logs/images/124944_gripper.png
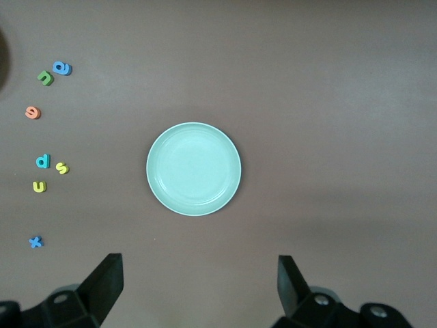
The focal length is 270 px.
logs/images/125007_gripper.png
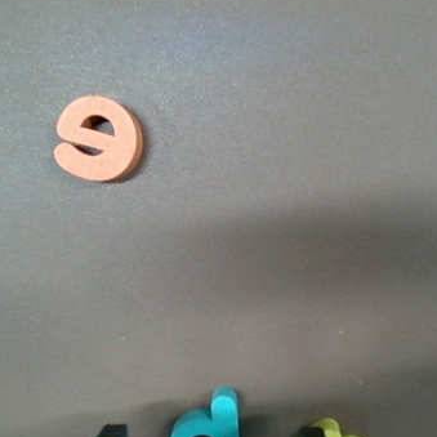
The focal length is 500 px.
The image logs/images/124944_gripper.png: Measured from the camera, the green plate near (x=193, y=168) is 57.3 cm away.
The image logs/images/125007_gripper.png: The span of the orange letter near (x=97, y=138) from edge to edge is 2.7 cm.
